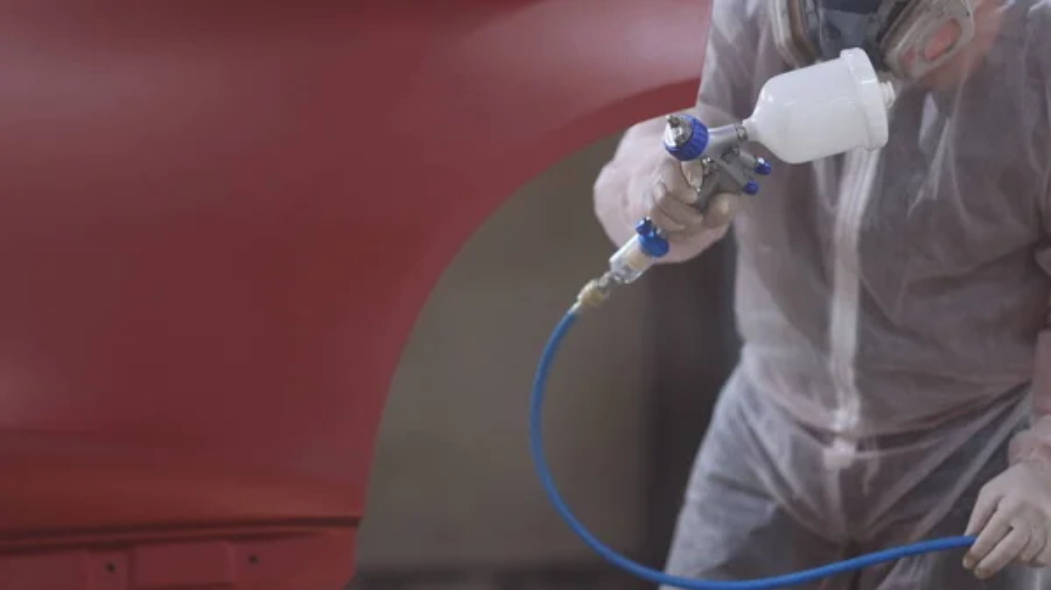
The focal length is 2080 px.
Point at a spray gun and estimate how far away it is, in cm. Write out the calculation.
Location: (775, 126)
Opposite edges: (578, 298), (873, 70)
Size in pixels = √((873 - 578)² + (298 - 70)²) = 373 px
Actual size ≈ 28.1 cm
Distance = focal length · actual size / size in pixels = 2080 · 28.1 / 373 = 156.7 cm
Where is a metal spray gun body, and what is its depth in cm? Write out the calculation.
Location: (713, 181)
Opposite edges: (589, 305), (741, 125)
Size in pixels = √((741 - 589)² + (305 - 125)²) = 236 px
Actual size ≈ 18.3 cm
Distance = focal length · actual size / size in pixels = 2080 · 18.3 / 236 = 161.3 cm
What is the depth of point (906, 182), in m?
1.740
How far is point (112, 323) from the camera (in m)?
1.536
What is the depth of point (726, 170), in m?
1.605
